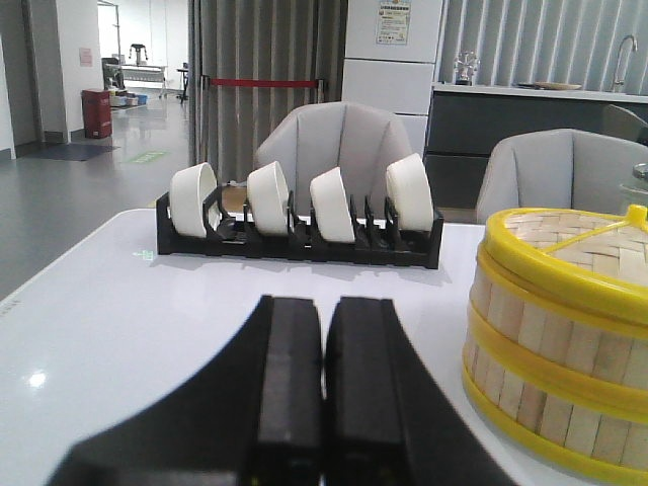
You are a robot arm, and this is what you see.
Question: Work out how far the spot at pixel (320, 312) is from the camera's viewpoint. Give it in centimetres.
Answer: 57.2 cm

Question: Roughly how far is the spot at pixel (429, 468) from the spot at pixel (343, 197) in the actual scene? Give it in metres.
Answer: 0.623 m

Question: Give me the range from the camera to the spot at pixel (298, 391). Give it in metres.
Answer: 0.085 m

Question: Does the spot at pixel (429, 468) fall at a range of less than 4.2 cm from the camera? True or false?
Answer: False

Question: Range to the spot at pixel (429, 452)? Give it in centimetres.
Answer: 7.3 cm

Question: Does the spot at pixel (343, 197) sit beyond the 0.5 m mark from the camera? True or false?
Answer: True

